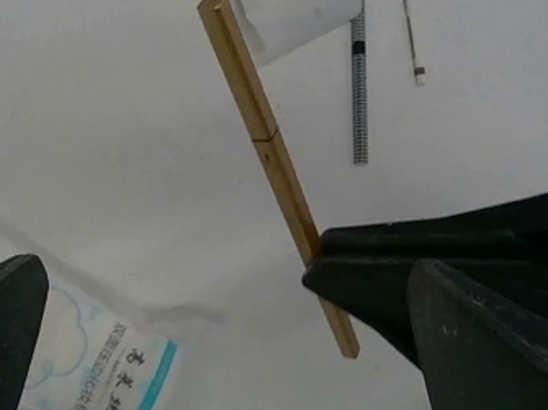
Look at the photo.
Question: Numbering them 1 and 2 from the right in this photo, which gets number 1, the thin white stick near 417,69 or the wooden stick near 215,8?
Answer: the thin white stick

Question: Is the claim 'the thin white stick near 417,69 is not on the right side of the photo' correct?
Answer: no

